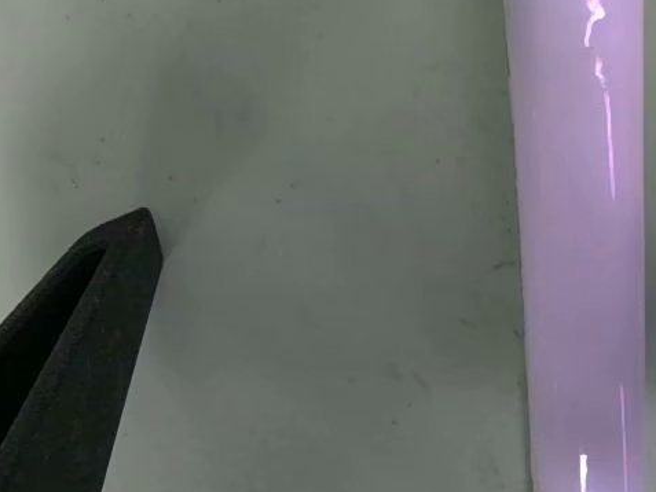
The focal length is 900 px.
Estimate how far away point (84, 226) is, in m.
0.110
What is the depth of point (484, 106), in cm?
10.5
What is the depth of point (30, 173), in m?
0.107
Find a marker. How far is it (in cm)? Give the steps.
Pixel: (575, 275)
Endpoints: (521, 273), (644, 272)
Size in pixels = sqrt((644 - 521)^2 + (273 - 272)^2) = 123 px
Actual size: about 1.5 cm
Distance from the camera = focal length * actual size / size in pixels = 900 * 1.5 / 123 = 11.0 cm
